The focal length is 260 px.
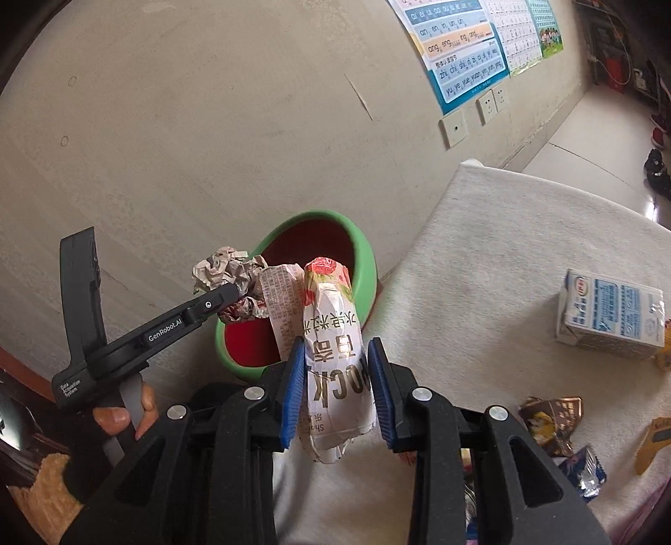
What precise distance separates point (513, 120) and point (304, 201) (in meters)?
0.784

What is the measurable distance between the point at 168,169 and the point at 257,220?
20.0 centimetres

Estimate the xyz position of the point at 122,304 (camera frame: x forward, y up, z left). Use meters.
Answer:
(0.412, -0.047, 0.460)

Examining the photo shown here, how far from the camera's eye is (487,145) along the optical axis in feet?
2.001

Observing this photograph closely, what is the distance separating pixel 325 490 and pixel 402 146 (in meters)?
0.616

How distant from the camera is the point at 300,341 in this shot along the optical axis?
0.355ft

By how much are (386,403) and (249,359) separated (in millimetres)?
321

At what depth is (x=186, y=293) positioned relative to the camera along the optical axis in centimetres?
48.1

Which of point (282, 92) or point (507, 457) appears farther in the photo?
point (282, 92)

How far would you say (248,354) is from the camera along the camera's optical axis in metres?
0.361

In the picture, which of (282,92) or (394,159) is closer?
(282,92)

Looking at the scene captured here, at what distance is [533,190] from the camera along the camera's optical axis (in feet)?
0.747

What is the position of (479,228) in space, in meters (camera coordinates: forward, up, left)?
(0.247, 0.060, -0.157)

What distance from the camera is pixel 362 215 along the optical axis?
571 mm

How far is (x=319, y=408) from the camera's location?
96 mm

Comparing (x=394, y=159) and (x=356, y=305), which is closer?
(x=356, y=305)

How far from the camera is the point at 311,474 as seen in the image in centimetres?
19.2
